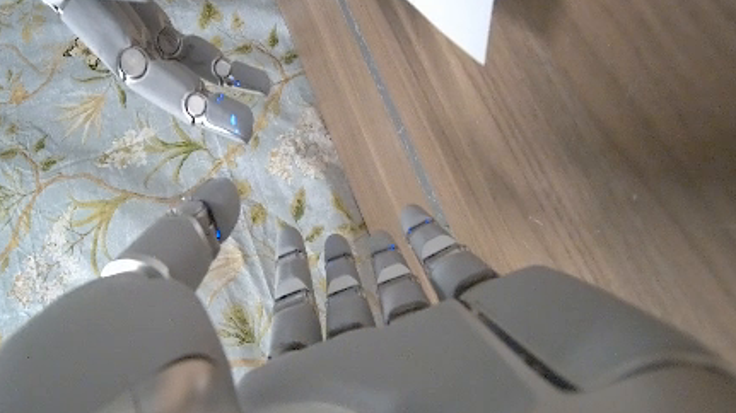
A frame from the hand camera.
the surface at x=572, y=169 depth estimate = 172 mm
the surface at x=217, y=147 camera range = 584 mm
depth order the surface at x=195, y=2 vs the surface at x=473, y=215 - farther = the surface at x=195, y=2
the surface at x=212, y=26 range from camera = 663 mm
